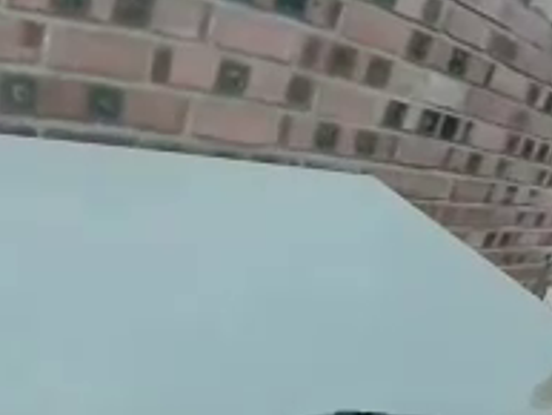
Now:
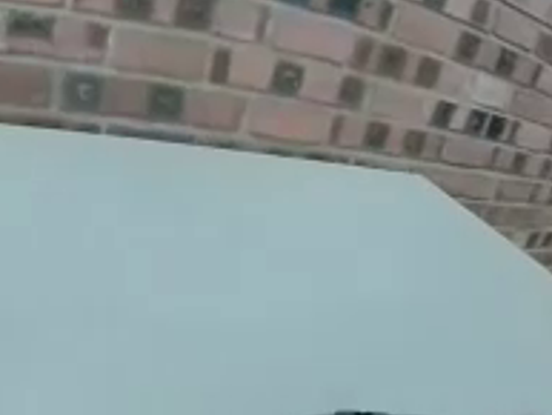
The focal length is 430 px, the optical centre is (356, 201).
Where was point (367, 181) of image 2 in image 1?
[320, 184]
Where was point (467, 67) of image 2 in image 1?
[419, 66]
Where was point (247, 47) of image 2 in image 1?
[189, 45]
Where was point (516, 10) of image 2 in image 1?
[468, 9]
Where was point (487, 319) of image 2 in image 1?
[439, 323]
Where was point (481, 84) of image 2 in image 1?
[434, 84]
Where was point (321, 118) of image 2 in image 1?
[269, 119]
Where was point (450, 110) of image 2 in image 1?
[402, 110]
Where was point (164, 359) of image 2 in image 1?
[87, 376]
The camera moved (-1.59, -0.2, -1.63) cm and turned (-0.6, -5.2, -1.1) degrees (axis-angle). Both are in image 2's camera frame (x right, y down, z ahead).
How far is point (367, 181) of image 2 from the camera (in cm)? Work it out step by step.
In image 1: (320, 184)
Lens distortion: small
Without the rotation = (320, 184) rotated by (0.6, 5.2, 1.1) degrees = (359, 179)
Parallax in x = 359 - 367 = -8 px, too small to triangulate
Estimated depth ≈ 62.1 cm
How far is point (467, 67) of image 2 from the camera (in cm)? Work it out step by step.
In image 1: (419, 66)
Lens distortion: too large to triangulate
Estimated depth ≈ 69.7 cm
